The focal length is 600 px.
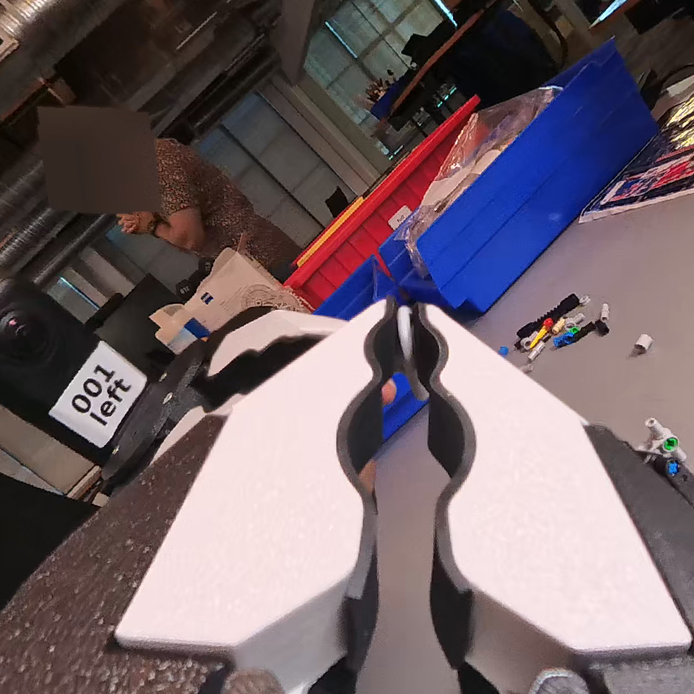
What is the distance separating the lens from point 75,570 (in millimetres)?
75

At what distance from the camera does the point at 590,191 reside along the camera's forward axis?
0.58m

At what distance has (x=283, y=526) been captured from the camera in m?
0.08

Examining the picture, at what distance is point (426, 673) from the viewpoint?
272 mm

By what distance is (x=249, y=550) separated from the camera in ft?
0.24

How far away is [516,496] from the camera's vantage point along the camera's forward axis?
79mm

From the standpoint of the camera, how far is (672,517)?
0.241ft

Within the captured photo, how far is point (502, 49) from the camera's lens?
332.4 cm
